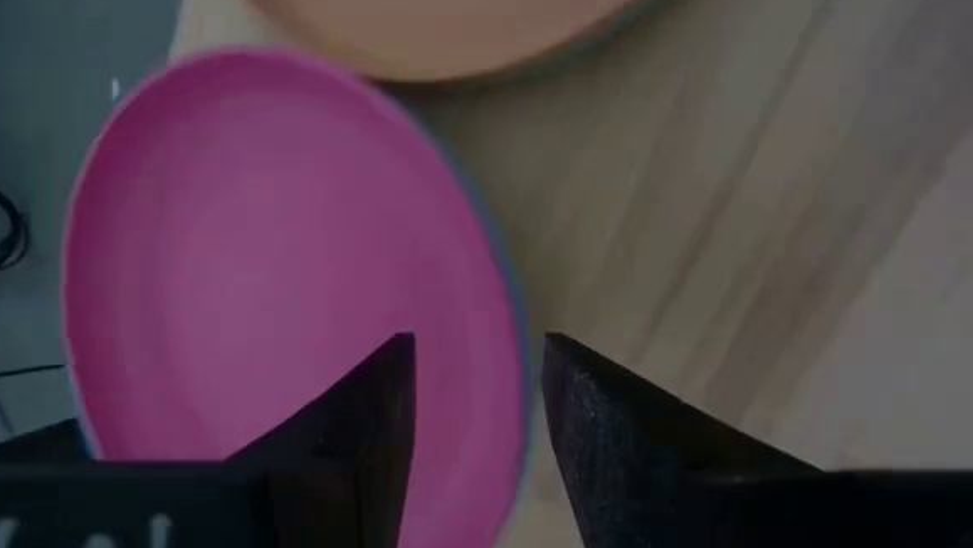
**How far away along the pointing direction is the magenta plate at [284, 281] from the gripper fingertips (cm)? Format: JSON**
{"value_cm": 9}

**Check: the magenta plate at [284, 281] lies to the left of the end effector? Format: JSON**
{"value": true}

